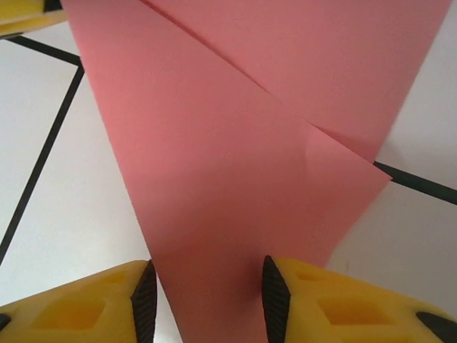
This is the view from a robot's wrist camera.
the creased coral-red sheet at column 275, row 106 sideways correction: Right: 2 cm
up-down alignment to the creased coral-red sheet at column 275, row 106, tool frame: Up: 3 cm
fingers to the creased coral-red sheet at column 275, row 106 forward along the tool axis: 3 cm
